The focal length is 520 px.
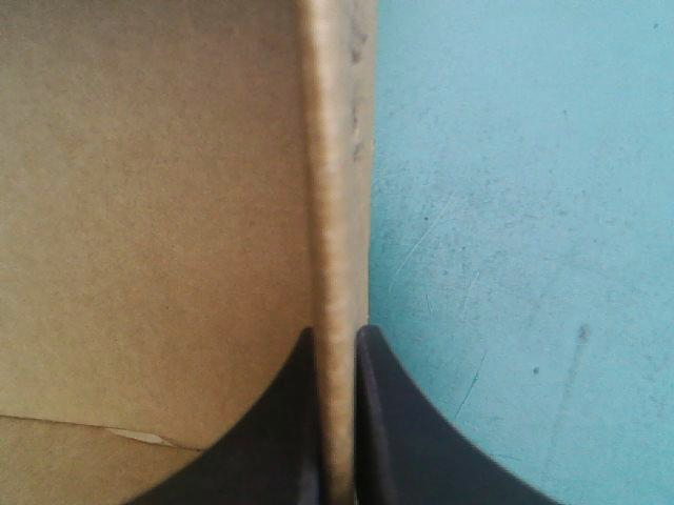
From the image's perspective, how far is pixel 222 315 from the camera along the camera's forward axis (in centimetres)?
18.1

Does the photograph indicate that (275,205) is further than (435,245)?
No

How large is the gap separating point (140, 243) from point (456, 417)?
23.2 centimetres

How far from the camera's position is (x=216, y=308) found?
0.592 feet

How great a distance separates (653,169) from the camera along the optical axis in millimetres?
341

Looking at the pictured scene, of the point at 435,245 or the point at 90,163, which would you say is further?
the point at 435,245

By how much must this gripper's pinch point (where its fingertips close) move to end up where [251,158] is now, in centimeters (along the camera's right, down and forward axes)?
(-2.8, -5.4, 4.3)

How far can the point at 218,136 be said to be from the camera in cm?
16.5

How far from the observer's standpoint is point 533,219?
343mm

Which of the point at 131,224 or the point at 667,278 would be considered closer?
the point at 131,224

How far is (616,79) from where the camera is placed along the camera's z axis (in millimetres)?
353

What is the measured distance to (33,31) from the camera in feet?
0.54

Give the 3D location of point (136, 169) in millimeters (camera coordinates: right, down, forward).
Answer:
(-66, -19, 172)

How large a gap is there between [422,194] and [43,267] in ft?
0.78

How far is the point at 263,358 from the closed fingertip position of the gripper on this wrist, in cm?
6.6

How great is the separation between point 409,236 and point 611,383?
151 millimetres

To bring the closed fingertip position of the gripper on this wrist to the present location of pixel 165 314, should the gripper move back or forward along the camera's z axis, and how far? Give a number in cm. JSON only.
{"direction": "forward", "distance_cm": 6.2}

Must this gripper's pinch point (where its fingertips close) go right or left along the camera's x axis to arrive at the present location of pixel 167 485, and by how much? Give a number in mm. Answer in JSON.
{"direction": "left", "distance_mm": 21}

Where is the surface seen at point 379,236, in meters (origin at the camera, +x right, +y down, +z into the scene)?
(0.030, 0.006, 0.352)

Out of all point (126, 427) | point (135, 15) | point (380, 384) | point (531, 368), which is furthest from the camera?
point (531, 368)

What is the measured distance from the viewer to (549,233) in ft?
1.12

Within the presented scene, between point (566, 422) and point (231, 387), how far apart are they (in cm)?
22.9

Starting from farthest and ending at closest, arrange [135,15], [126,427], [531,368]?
[531,368] > [126,427] > [135,15]

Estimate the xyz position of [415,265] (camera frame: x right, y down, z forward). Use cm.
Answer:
(5.3, 2.5, 34.5)

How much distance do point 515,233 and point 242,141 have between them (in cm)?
23.3

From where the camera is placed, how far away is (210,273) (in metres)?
0.18

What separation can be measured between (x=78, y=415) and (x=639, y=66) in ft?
1.26
